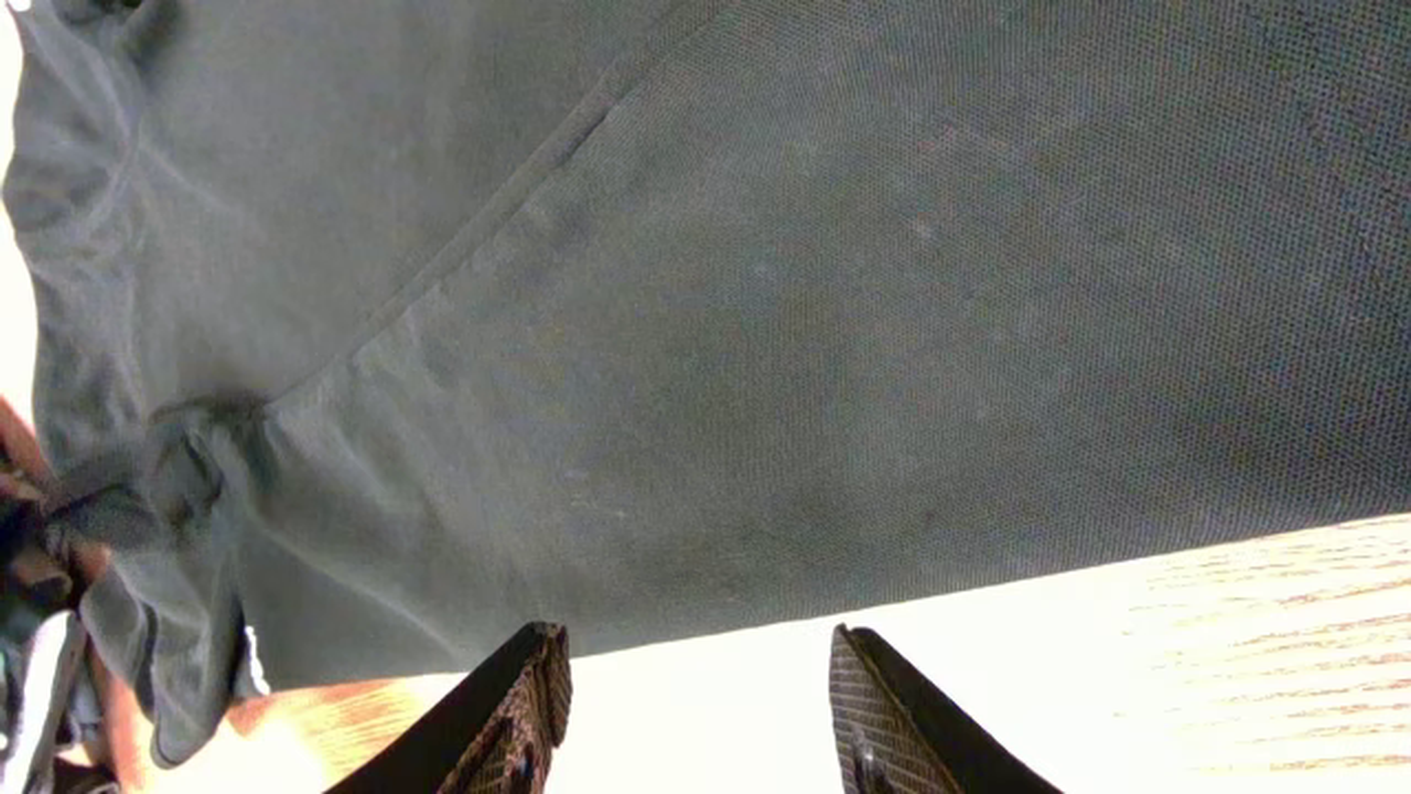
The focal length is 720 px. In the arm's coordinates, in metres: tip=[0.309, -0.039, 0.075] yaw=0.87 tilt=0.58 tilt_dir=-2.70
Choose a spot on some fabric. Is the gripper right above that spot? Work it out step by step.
Fabric: pixel (664, 320)
Going straight down, the gripper lands at: (889, 479)
Gap right in the image: about -0.063 m
Gap up in the image: about 0.034 m
Image right, in the arm's axes = (cos(yaw), sin(yaw)) = (cos(0.87), sin(0.87)) = (0.645, 0.764)
Image up, in the arm's axes = (-sin(yaw), cos(yaw)) = (-0.764, 0.645)
Move = gap right * image right + gap up * image up = -0.063 * (0.645, 0.764) + 0.034 * (-0.764, 0.645) = (-0.067, -0.026) m
New position = tip + move = (0.309, -0.039) + (-0.067, -0.026) = (0.242, -0.065) m
Length of the move = sqrt((-0.067)^2 + (-0.026)^2) = 0.072 m
Lined up (within 0.02 m)? 0.072 >= 0.02, so no
